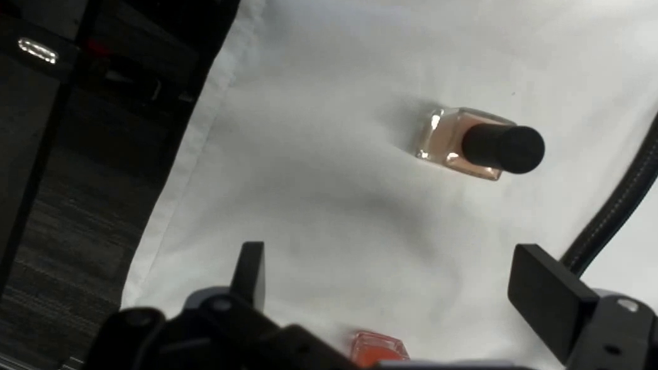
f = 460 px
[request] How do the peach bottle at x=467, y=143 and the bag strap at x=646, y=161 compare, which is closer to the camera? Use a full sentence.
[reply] Depth-wise, of the peach bottle at x=467, y=143 and the bag strap at x=646, y=161, the nearer is the peach bottle.
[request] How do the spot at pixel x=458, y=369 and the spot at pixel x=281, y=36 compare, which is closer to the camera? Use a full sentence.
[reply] Depth-wise, of the spot at pixel x=458, y=369 and the spot at pixel x=281, y=36, the nearer is the spot at pixel x=458, y=369.
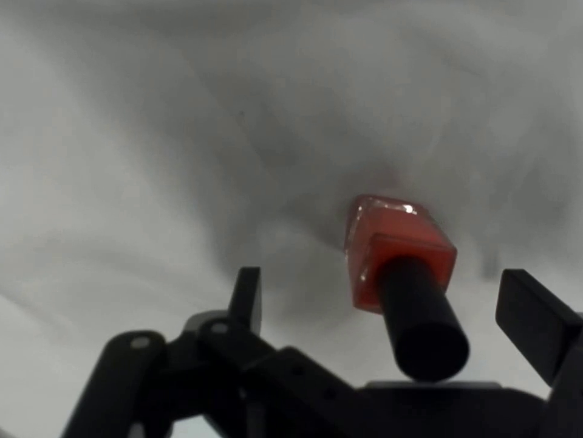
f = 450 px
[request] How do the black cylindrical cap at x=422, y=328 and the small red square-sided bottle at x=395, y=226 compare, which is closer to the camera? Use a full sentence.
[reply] Depth-wise, of the black cylindrical cap at x=422, y=328 and the small red square-sided bottle at x=395, y=226, the nearer is the black cylindrical cap.
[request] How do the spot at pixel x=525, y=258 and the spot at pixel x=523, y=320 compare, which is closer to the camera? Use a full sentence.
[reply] Depth-wise, of the spot at pixel x=525, y=258 and the spot at pixel x=523, y=320, the nearer is the spot at pixel x=523, y=320.
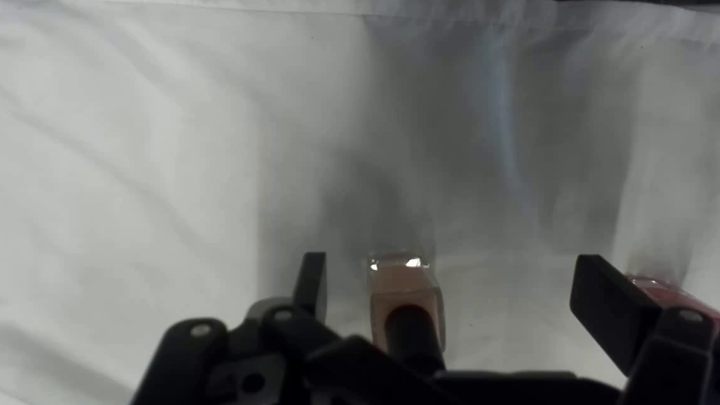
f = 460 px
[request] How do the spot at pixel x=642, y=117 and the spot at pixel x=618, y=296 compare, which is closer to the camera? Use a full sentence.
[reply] Depth-wise, of the spot at pixel x=642, y=117 and the spot at pixel x=618, y=296, the nearer is the spot at pixel x=618, y=296.
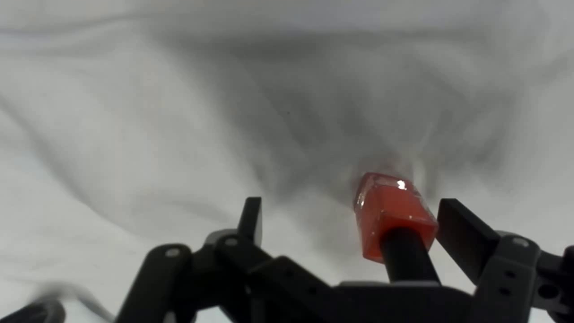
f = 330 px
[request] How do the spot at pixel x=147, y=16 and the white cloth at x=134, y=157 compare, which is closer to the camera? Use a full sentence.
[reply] Depth-wise, of the spot at pixel x=147, y=16 and the white cloth at x=134, y=157, the nearer is the spot at pixel x=147, y=16.
